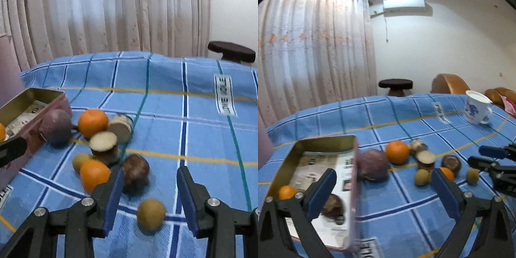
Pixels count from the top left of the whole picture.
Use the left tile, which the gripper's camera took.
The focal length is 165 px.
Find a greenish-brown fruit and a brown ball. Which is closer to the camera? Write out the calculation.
Greenish-brown fruit: at (151, 213), depth ≈ 12.6 cm
Brown ball: at (136, 171), depth ≈ 15.7 cm
Depths: 12.6 < 15.7
Closer to the camera: greenish-brown fruit
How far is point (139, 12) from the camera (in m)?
1.175
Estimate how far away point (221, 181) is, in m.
0.165
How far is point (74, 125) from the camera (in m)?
0.242
